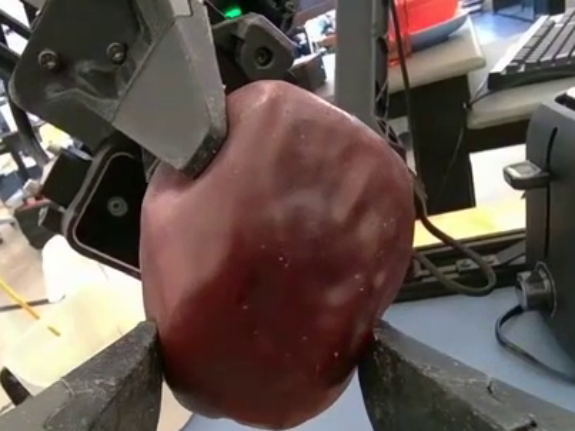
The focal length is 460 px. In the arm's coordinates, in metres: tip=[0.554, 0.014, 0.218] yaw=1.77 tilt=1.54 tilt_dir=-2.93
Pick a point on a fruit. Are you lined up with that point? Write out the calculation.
Fruit: pixel (276, 271)
Where the gripper would land if lowered vertically: (271, 341)
Error right in the picture ≈ 0.006 m
Error up in the picture ≈ -0.008 m, ignoring height (the point only appears above the landing spot because of the viewpoint)
Picture right, in the arm's axes = (cos(yaw), sin(yaw)) = (cos(1.77), sin(1.77)) = (-0.198, 0.980)
Picture up, in the arm's axes = (-sin(yaw), cos(yaw)) = (-0.980, -0.198)
Move = error right × picture right + error up × picture up = 0.006 × (-0.198, 0.980) + (-0.008) × (-0.980, -0.198) = (0.007, 0.007) m
Goal = tip + move = (0.554, 0.014) + (0.007, 0.007) = (0.561, 0.021) m
Length of the move = √(0.007² + 0.007²) = 0.010 m
Lined up (within 0.02 m)? 0.010 < 0.02, so yes
